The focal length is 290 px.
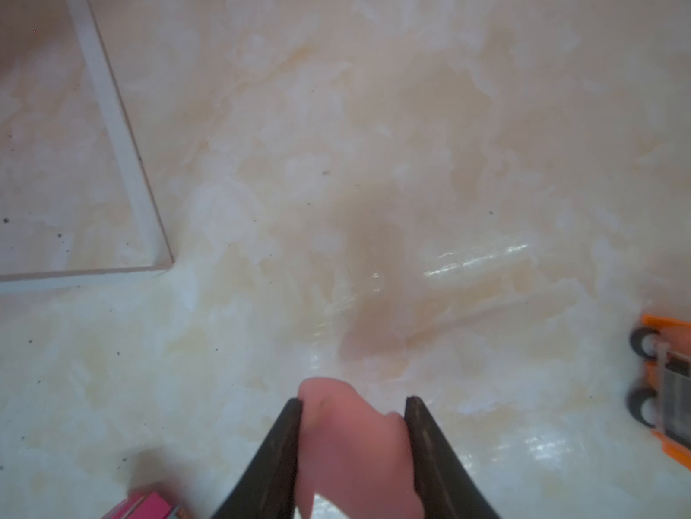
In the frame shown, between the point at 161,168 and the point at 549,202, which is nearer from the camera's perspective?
the point at 549,202

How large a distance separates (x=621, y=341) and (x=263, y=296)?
15.7 centimetres

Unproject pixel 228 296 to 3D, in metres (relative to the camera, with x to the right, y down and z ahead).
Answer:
(-0.060, 0.017, 0.149)

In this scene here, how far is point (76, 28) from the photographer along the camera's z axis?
16.7cm

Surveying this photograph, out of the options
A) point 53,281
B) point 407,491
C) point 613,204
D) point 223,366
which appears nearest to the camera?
point 407,491

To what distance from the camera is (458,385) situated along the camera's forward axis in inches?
5.06

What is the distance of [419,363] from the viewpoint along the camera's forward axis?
0.132m

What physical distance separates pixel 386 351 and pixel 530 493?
7.9cm

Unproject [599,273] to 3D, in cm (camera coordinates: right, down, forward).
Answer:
(10.5, 0.5, 11.8)

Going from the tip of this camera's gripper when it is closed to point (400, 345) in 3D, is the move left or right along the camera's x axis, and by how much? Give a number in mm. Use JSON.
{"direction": "right", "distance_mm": 23}

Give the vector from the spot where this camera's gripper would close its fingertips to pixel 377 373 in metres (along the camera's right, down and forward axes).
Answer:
(0.012, 0.001, 0.039)

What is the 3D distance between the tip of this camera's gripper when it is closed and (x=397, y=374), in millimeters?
43

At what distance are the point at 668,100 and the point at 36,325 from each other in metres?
0.330

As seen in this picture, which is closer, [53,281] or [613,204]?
[613,204]

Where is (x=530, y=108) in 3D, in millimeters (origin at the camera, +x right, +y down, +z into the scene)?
(80, -61, 122)

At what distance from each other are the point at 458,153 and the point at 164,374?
180 millimetres

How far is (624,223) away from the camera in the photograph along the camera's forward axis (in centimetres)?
11.6

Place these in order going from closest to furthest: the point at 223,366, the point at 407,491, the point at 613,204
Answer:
the point at 407,491
the point at 613,204
the point at 223,366

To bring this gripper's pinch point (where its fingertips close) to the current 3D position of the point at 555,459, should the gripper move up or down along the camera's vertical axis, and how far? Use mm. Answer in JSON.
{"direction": "down", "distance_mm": 30}

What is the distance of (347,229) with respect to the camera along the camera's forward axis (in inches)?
5.42

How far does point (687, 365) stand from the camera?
0.097 meters

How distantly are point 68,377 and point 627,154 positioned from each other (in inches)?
11.63

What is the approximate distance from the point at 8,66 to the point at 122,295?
15.3 centimetres

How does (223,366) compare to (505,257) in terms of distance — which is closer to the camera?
(505,257)

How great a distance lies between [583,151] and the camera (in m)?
0.119

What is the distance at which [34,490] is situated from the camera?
6.79 inches

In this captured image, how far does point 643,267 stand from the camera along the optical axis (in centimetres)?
11.5
